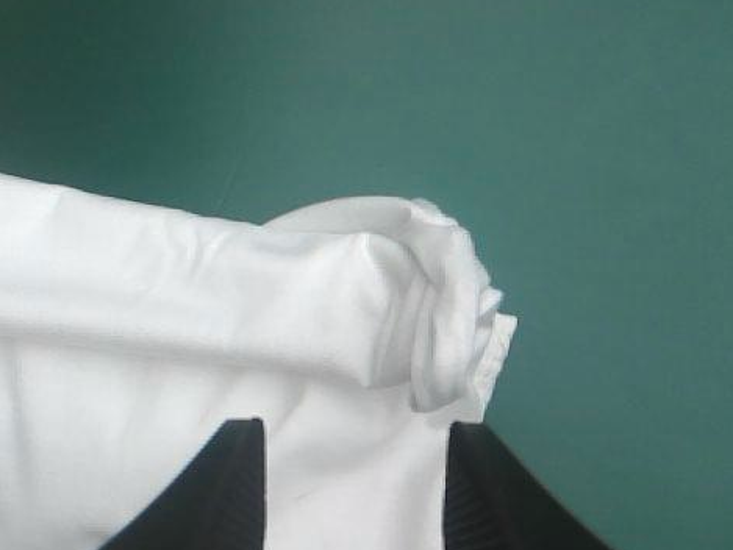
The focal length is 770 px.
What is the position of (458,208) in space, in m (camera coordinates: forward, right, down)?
(0.282, 0.034, -0.024)

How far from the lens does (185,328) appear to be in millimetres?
242

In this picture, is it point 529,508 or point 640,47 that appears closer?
point 529,508

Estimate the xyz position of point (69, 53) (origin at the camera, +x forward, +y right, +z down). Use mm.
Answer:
(284, -110, -82)

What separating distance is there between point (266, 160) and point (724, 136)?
167 mm

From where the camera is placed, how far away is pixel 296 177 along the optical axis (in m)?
0.282

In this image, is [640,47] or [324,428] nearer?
[324,428]

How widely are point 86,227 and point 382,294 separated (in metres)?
0.100

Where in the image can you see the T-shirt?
(450, 311)

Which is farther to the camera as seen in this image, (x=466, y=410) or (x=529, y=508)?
(x=466, y=410)

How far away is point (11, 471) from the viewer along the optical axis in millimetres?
247

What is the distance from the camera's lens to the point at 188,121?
0.927ft

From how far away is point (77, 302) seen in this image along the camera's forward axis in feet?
0.801

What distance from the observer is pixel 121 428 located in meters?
0.251

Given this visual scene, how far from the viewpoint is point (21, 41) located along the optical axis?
0.931 ft

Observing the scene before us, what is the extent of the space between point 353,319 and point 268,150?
3.10 inches

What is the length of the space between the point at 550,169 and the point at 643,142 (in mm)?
35

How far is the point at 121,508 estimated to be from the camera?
0.822ft
